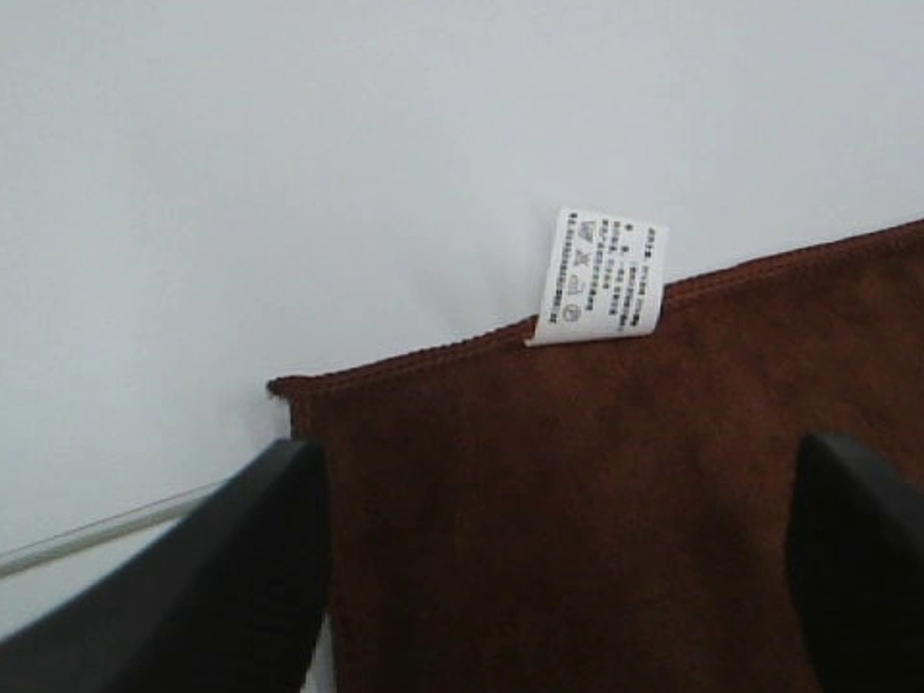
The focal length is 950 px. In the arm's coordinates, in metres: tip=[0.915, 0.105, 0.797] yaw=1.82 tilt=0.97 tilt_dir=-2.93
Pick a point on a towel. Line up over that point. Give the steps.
Towel: at (717, 474)
Spot straight below the gripper: (528, 635)
Offset right in the image ≈ 0.038 m
Offset up in the image ≈ 0.033 m
Image right, in the arm's axes = (cos(yaw), sin(yaw)) = (cos(1.82), sin(1.82)) = (-0.247, 0.969)
Image up, in the arm's axes = (-sin(yaw), cos(yaw)) = (-0.969, -0.247)
Move = offset right * image right + offset up * image up = 0.038 * (-0.247, 0.969) + 0.033 * (-0.969, -0.247) = (-0.041, 0.029) m
Goal = tip + move = (0.915, 0.105) + (-0.041, 0.029) = (0.874, 0.134) m
Length of the move = sqrt((-0.041)^2 + 0.029^2) = 0.050 m
Lined up before moving (within 0.02 m)? 0.050 >= 0.02, so no
